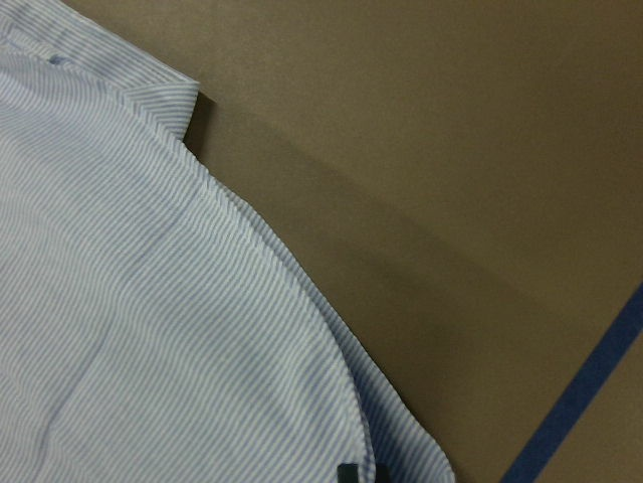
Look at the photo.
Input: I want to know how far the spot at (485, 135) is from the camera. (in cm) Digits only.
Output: 20.3
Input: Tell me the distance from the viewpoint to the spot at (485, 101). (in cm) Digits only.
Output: 20.5
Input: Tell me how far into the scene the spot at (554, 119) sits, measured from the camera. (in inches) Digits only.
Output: 7.8
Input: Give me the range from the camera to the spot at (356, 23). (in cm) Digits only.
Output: 22.0
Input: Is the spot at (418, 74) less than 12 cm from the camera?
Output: no
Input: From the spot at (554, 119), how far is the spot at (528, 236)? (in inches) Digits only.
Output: 2.1
